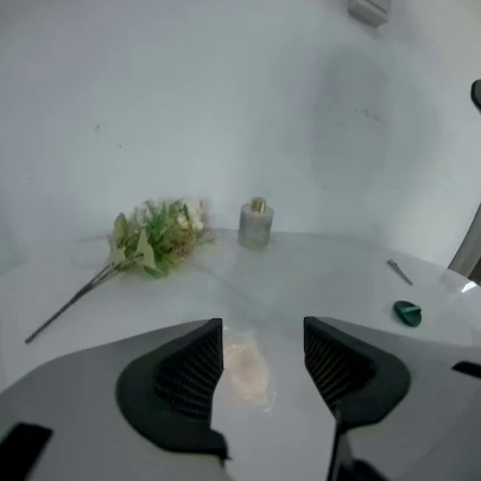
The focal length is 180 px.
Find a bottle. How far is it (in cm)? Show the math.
Pixel: (255, 222)
Edge pixels: (240, 221), (271, 224)
Apparent span = sqrt((271 - 240)^2 + (224 - 221)^2) = 31 px
Physical span ≈ 6.0 cm
Distance = focal length * physical span / apparent span = 180 * 6.0 / 31 = 34.8 cm
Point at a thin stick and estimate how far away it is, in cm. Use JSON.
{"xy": [105, 272], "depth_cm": 19.5}
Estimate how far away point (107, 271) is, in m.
0.20
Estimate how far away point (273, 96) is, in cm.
29.1
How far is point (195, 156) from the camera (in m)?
0.32
